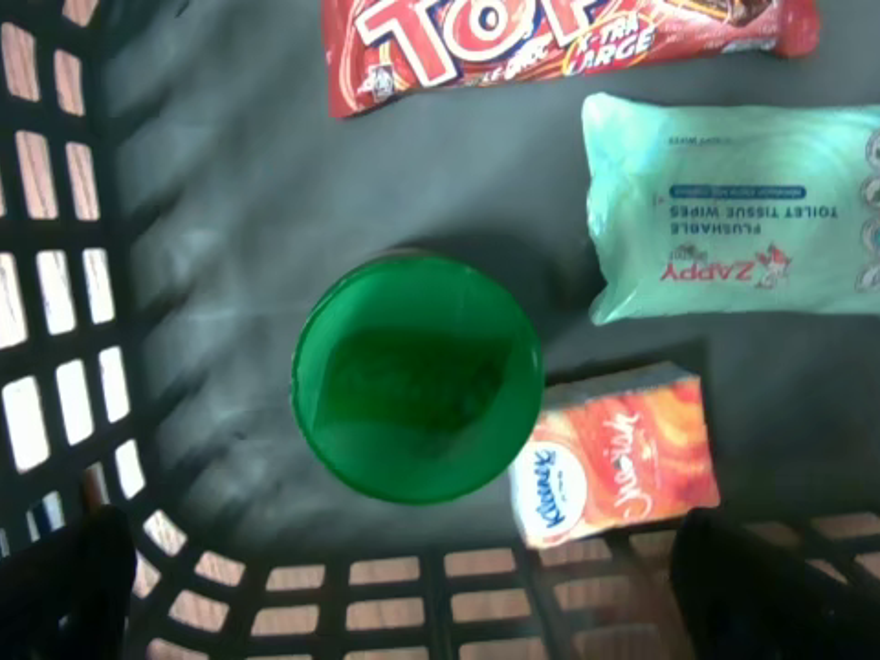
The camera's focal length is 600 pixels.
Picture-wise, is the red Top bar at pixel (x=560, y=44) up or down from the green round lid at pixel (x=417, y=374)? Answer: up
Which horizontal direction should the orange tissue pack at pixel (x=613, y=457) be moved so that it is in the centre of the image, not off to one side? Answer: left
Straight-line from the fingertips, is the mint wipes pack at pixel (x=761, y=209) further than 0.1 m away? Reply YES or NO. Answer: YES
Which way must the red Top bar at pixel (x=560, y=44) move to reach the mint wipes pack at pixel (x=761, y=209), left or right? Answer: right
